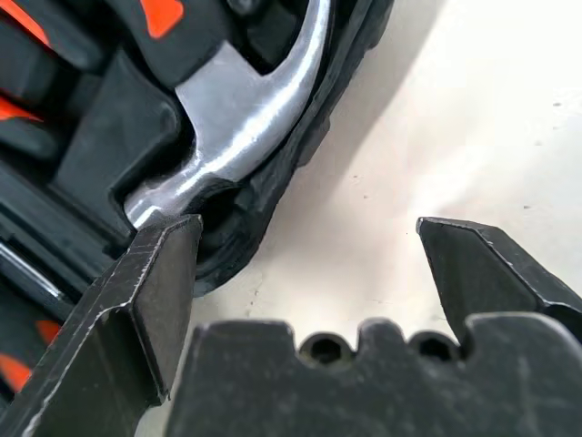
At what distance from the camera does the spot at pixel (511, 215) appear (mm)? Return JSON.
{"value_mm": 119}
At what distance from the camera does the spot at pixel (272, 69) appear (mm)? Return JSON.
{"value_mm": 111}
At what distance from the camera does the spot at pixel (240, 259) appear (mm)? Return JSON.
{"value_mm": 128}
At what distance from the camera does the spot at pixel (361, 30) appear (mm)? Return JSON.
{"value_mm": 109}
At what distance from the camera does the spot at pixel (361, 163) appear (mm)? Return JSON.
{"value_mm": 128}
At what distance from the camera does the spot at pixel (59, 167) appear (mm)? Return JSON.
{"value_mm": 133}
